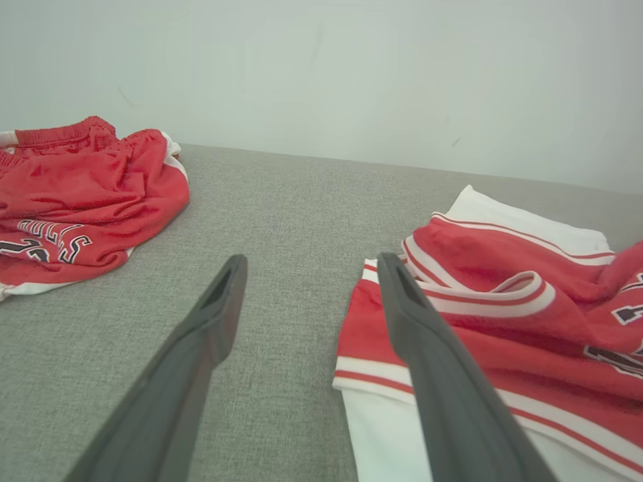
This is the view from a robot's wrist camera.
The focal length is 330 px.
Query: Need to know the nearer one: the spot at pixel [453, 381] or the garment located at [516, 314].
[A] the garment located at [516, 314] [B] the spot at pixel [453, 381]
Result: [B]
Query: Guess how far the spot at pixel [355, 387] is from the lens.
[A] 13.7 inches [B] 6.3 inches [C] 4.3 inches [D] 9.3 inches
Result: [B]
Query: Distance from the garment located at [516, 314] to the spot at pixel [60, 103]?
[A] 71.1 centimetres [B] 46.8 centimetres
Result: [A]
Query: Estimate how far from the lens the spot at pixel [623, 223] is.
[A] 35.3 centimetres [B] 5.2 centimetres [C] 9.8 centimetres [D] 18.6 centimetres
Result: [A]
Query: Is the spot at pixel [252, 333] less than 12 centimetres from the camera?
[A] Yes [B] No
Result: [B]
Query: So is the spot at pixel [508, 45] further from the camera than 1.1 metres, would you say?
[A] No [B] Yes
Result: [A]
